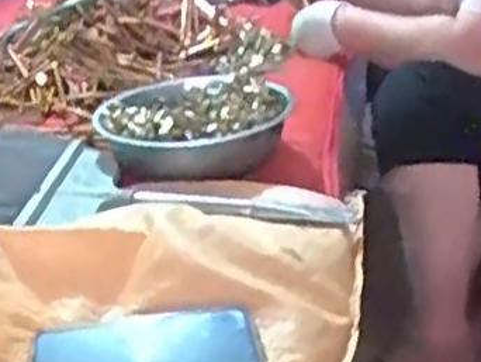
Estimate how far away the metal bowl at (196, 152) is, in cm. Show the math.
Edges: (91, 119), (291, 112)
Actual size: about 22.6 cm
Size in the image = sqrt((291 - 91)^2 + (119 - 112)^2) = 200 px
Focal length: about 810 px
Depth = focal length * actual size / size in the image = 810 * 22.6 / 200 = 91.5 cm
